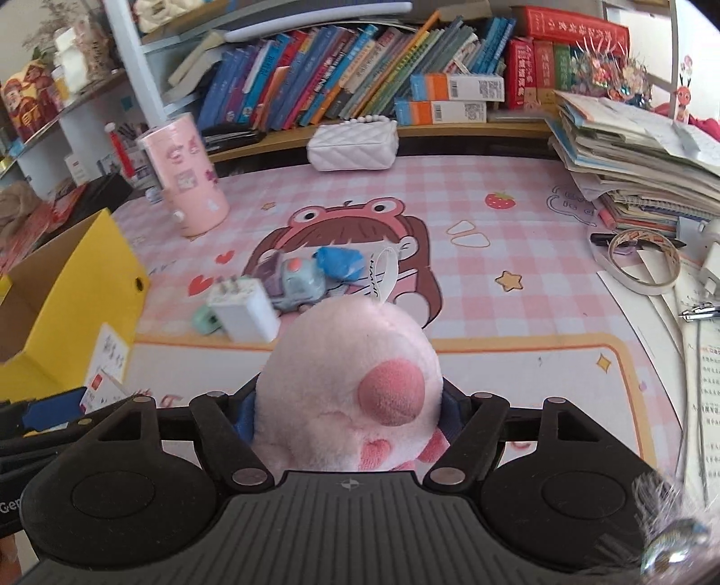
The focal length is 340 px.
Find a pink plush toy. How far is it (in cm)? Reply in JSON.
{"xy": [351, 378], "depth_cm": 9.2}
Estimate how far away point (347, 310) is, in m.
0.10
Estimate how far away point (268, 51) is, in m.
0.46
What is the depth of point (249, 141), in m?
0.55
